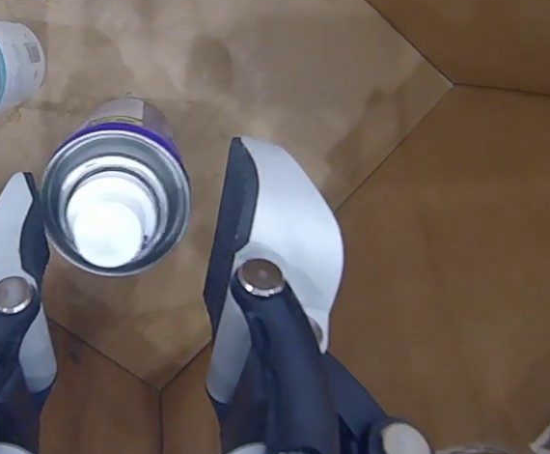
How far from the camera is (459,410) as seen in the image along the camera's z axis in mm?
147

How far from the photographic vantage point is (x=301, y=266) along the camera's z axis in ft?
0.301

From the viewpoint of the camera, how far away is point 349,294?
209 mm

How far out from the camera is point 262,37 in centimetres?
20.5

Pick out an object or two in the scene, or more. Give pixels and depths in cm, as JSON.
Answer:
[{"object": "purple-banded metal can", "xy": [116, 213], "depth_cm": 9.4}]

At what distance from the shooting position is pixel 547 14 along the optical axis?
0.130 metres

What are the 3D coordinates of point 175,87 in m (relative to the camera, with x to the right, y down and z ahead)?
(-0.044, -0.062, 0.206)

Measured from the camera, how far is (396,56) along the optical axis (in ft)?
0.724

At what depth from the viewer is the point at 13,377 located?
7.5 cm

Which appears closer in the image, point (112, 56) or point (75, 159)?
point (75, 159)

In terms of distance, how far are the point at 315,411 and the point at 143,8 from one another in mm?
176

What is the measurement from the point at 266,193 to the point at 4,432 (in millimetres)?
61

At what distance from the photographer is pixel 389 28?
0.214 meters

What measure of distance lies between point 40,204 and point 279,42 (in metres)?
0.144

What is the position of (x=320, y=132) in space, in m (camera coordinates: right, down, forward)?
(0.022, -0.043, 0.229)

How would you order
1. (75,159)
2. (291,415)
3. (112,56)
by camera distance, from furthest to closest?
(112,56), (75,159), (291,415)

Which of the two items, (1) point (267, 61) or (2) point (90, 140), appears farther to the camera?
(1) point (267, 61)

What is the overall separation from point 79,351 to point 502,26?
230 mm
